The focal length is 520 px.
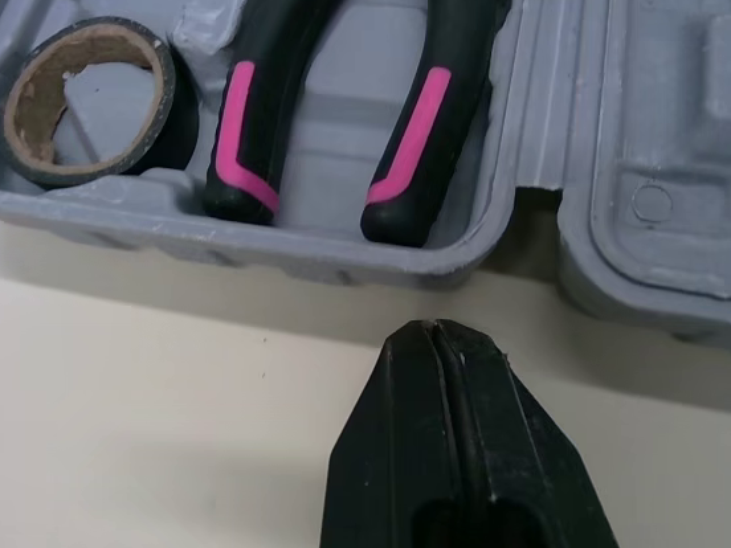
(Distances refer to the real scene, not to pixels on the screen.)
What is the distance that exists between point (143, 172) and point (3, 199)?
0.025 metres

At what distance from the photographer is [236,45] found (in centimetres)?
11.4

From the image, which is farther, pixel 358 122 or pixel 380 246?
pixel 358 122

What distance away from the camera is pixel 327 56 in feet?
0.380

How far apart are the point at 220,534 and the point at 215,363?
0.104 feet

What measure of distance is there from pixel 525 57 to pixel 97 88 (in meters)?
0.091

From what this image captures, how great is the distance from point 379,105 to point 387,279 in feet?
0.132

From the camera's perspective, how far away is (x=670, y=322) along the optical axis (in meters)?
0.080

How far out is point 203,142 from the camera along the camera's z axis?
11.4cm

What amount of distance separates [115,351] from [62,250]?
0.089 feet

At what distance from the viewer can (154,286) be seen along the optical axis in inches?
4.39

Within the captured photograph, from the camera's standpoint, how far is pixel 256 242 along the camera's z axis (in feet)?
0.298

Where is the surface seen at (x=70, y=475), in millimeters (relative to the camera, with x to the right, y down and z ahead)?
(-57, 39, 102)

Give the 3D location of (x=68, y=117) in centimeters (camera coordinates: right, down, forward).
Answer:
(-6.6, -3.5, 11.9)

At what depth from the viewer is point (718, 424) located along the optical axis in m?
0.088

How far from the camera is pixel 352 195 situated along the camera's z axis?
0.346 feet

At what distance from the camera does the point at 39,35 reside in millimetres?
122

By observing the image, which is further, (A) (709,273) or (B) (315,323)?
(B) (315,323)

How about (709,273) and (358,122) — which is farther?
(358,122)

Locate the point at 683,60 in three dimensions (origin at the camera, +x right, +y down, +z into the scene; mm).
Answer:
(64, -43, 102)

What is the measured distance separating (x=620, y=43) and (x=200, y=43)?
0.084 metres
